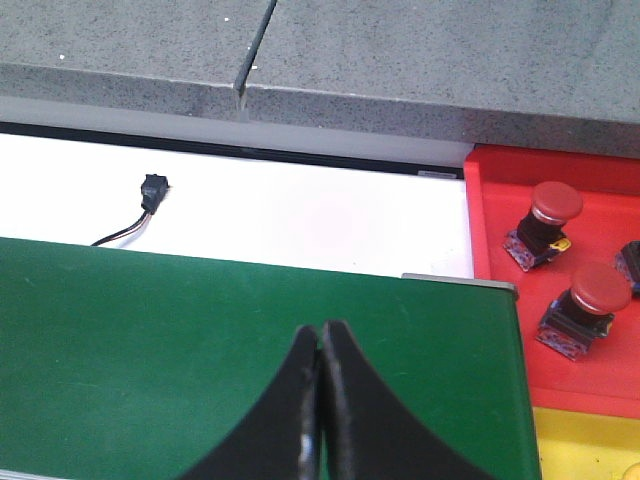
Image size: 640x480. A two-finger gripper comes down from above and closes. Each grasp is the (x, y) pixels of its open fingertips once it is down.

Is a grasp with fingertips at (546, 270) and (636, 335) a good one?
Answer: Yes

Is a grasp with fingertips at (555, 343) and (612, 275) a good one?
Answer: Yes

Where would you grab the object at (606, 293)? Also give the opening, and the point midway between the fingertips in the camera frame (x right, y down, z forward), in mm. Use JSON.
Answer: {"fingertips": [[537, 270], [639, 343]], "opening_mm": 78, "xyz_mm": [191, 54, 352]}

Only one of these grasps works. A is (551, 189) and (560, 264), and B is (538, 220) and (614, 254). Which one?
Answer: A

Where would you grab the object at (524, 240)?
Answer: [[509, 205], [581, 239]]

